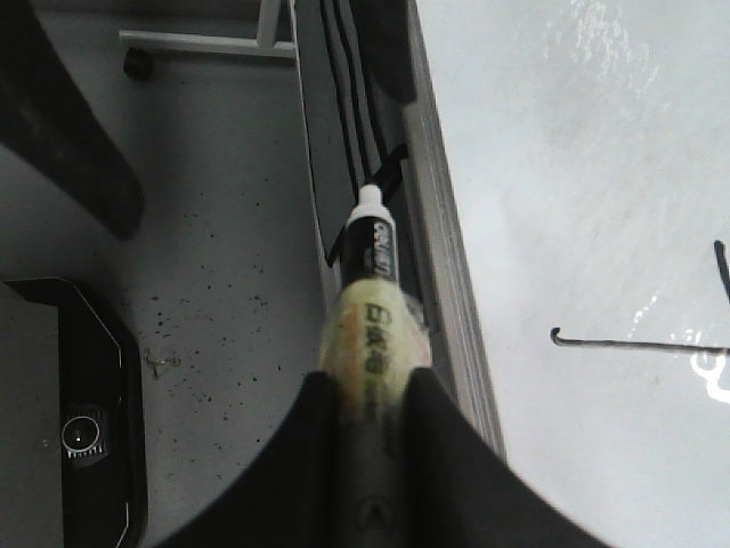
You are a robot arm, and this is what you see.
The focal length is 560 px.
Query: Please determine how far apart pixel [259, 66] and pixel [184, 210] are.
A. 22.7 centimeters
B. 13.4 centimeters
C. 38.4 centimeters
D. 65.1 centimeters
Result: C
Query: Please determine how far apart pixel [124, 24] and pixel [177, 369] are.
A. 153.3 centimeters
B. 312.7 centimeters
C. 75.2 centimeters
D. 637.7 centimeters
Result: C
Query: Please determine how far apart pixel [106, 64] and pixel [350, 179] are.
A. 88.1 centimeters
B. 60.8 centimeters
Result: A
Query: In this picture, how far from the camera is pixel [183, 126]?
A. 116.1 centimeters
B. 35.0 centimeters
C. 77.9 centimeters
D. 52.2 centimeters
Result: A
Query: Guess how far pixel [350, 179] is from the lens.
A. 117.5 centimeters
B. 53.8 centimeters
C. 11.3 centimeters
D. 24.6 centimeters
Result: B
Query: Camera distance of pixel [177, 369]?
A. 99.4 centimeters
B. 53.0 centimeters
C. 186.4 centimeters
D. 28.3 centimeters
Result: A
